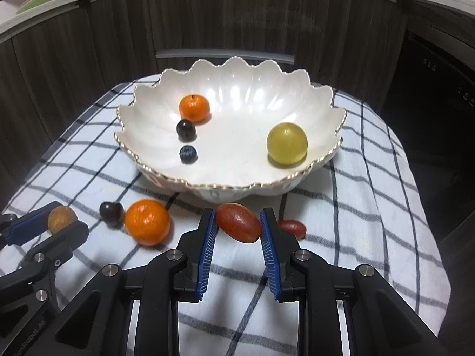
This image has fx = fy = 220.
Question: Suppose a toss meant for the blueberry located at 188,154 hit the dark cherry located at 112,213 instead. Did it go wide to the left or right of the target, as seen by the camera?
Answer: left

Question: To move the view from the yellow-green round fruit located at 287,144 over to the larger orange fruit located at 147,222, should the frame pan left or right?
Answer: left

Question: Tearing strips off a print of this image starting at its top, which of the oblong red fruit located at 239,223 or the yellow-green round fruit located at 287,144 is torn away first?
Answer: the yellow-green round fruit

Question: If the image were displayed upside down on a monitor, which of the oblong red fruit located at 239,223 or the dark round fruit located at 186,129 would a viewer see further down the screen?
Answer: the dark round fruit

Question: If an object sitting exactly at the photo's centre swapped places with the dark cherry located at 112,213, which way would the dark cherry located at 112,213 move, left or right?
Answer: right

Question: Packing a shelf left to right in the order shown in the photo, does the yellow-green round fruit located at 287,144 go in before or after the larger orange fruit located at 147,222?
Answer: after

